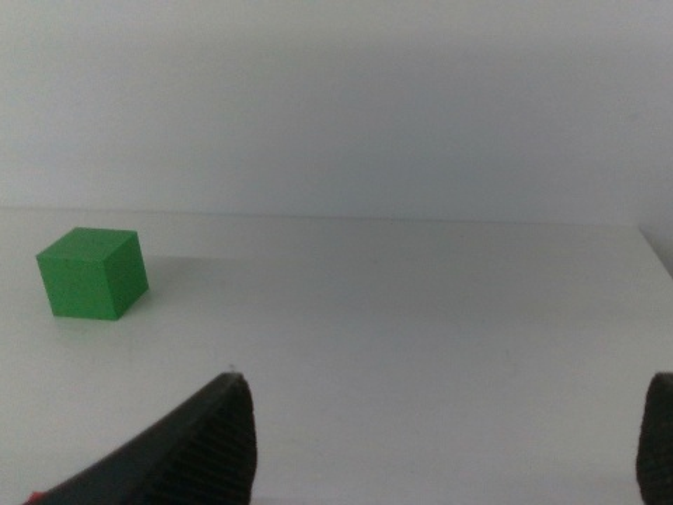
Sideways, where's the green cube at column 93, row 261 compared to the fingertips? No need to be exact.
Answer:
24 cm left
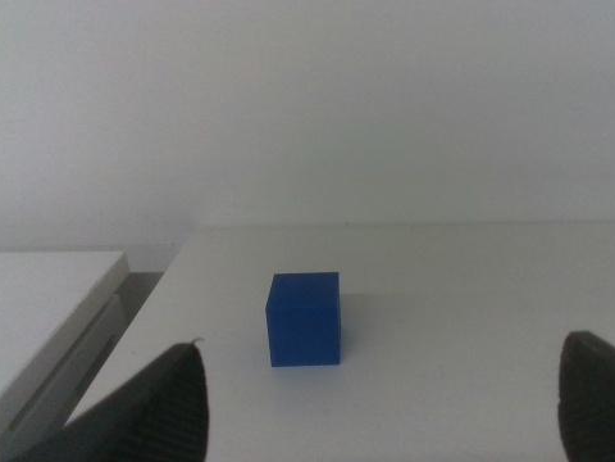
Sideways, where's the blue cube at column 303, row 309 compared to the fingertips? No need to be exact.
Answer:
5 cm left
